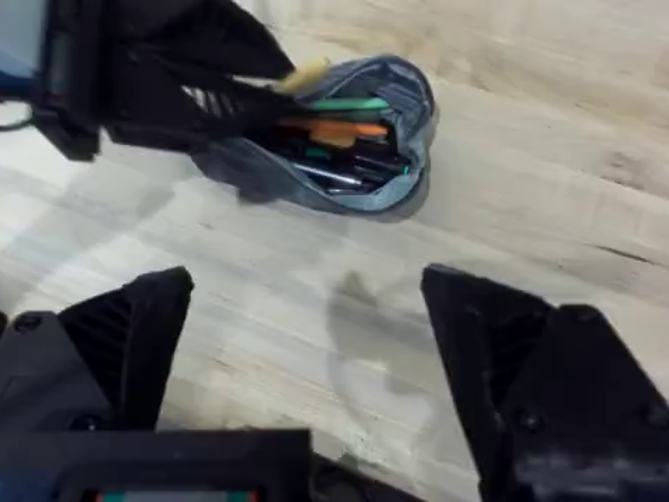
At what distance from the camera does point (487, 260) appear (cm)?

I'd estimate 48.1 cm.

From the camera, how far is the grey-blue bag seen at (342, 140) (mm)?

Depth: 465 mm.

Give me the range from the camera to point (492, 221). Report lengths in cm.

Maybe 48.0 cm.

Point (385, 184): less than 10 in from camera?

No.

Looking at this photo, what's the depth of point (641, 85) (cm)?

46.7 cm.

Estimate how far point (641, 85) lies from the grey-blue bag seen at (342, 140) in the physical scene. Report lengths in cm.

~26.9 cm

